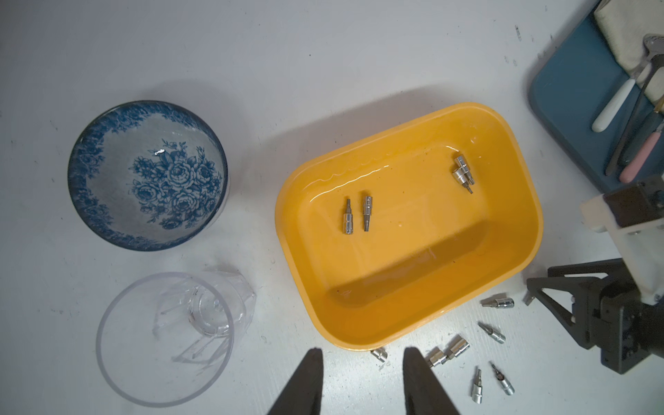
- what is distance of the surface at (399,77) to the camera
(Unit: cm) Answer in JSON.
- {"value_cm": 29.8}
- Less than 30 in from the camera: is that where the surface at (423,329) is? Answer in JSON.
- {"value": true}
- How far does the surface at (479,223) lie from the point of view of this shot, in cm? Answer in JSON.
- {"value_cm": 29.4}
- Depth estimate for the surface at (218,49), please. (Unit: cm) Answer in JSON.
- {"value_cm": 26.6}
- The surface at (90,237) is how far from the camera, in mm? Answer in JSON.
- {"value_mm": 234}
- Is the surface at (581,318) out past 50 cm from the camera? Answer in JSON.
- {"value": false}
